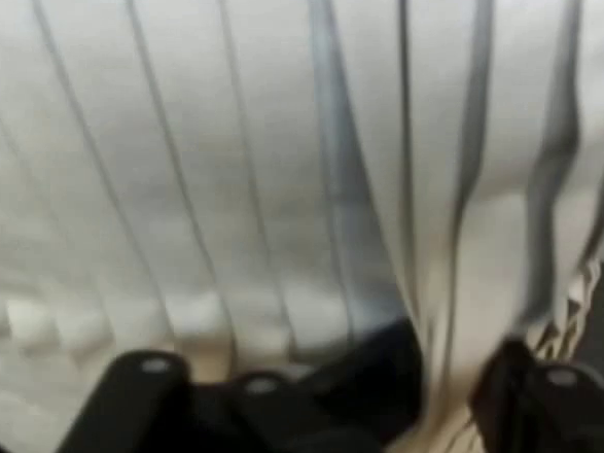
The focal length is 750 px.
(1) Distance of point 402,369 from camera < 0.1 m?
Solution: Nope
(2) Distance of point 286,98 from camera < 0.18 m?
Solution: Yep
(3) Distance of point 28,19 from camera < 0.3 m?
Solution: Yep
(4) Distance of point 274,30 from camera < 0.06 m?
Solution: Nope
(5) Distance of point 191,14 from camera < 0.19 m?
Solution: Yep
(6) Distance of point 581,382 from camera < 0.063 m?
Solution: Nope
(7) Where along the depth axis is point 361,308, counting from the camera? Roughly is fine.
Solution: Approximately 0.16 m
